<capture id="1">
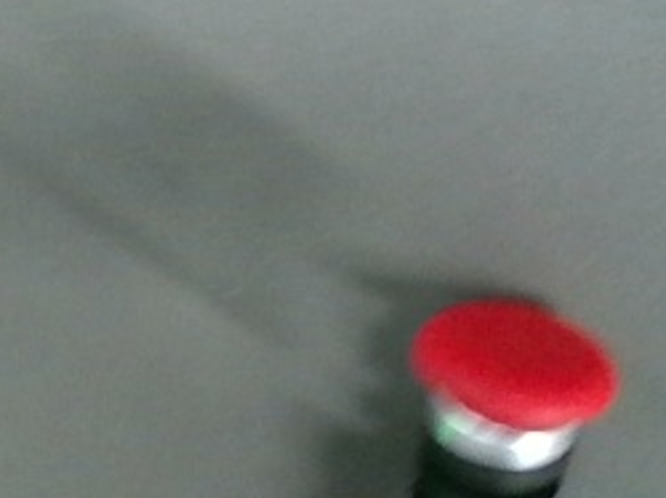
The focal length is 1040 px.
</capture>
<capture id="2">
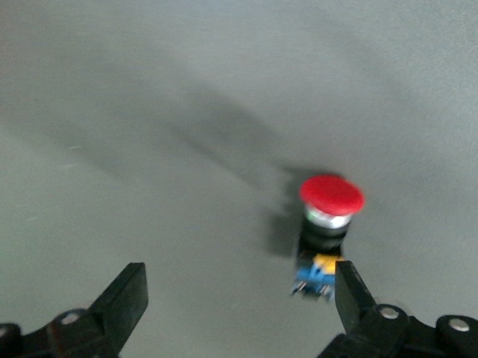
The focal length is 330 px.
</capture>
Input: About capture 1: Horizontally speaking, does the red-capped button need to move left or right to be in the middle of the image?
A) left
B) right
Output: A) left
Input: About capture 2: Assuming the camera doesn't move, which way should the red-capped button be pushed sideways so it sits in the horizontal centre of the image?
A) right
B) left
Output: B) left
